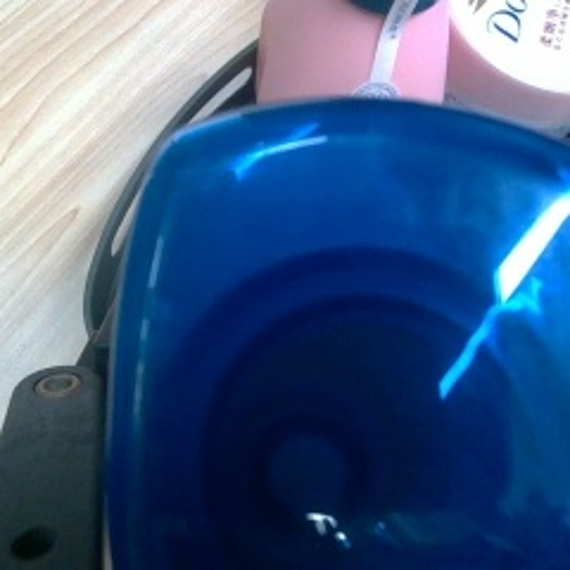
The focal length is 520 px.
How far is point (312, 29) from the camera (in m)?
0.167
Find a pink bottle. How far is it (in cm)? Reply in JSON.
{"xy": [321, 34], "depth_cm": 16.5}
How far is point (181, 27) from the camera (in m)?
0.280
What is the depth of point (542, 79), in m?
0.194
